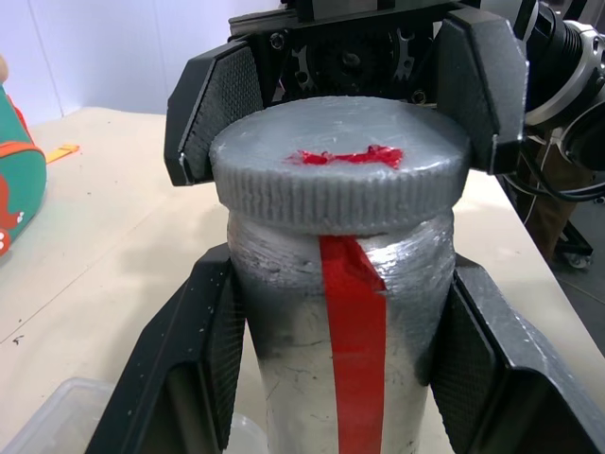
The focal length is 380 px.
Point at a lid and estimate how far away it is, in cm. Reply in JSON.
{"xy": [340, 175], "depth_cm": 5.6}
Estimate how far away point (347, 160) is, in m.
0.060
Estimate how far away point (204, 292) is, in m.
0.072
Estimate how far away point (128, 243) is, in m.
0.367
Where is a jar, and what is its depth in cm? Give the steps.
Location: (340, 378)
Edge pixels: (237, 275), (451, 275)
Size in pixels = 451 - 237 = 214 px
Actual size ≈ 4.1 cm
Distance = focal length * actual size / size in pixels = 380 * 4.1 / 214 = 7.3 cm
